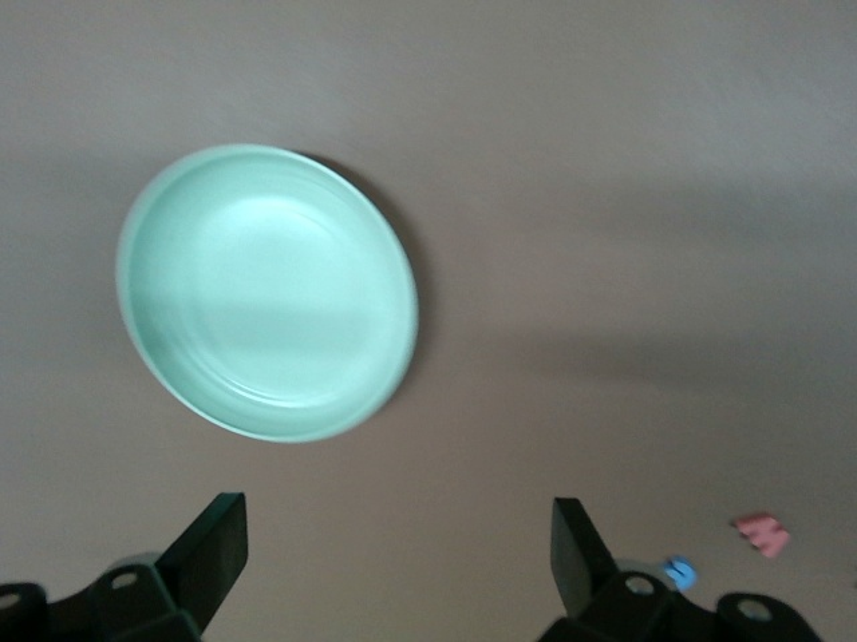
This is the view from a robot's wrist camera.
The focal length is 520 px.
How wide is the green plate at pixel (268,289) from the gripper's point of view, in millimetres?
Approx. 204 millimetres.
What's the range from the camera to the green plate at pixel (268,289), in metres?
Approx. 0.357 metres.
